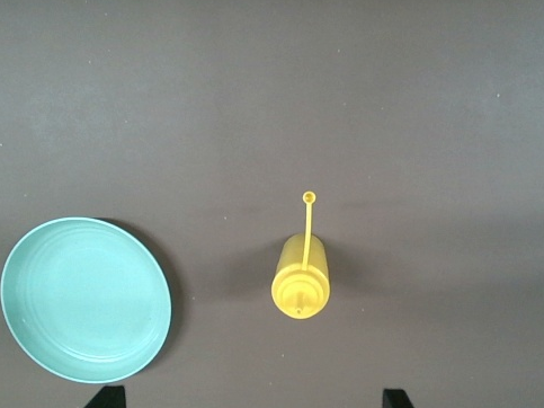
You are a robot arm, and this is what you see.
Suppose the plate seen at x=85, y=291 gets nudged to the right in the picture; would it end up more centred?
yes
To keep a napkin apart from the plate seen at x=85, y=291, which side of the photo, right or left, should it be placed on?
right
